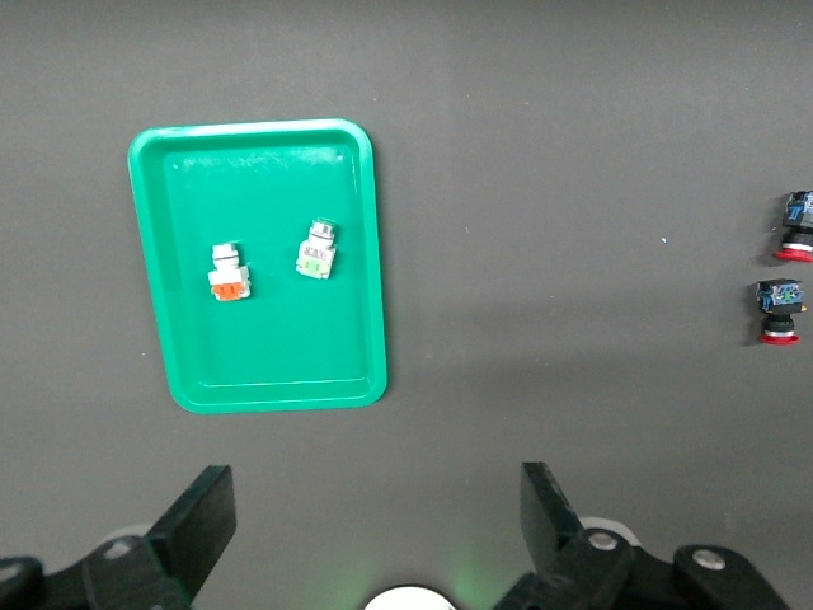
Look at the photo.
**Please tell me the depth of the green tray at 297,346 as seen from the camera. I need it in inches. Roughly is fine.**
24 inches.

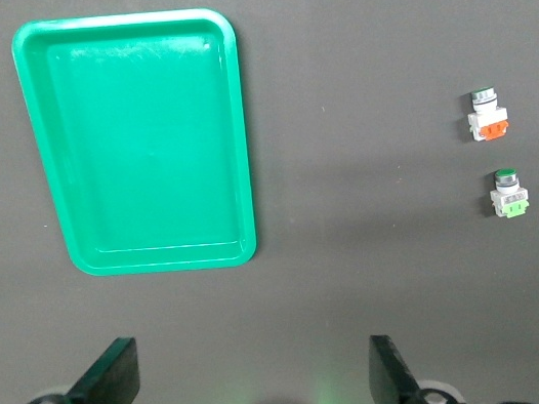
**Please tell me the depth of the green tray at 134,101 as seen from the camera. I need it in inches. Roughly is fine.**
20 inches.

